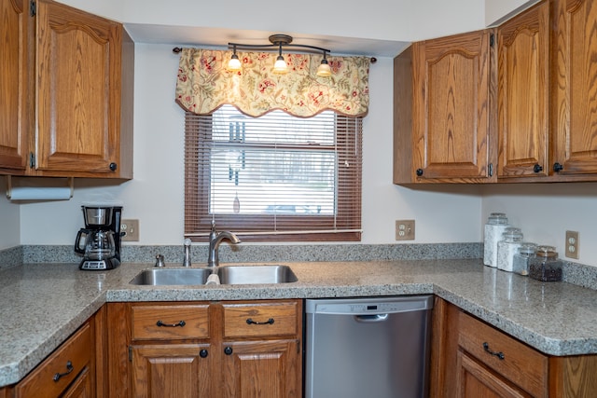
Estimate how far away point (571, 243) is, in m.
1.744
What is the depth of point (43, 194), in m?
1.927
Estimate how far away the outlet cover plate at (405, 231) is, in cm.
228.7
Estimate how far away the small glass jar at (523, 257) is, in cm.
187.1
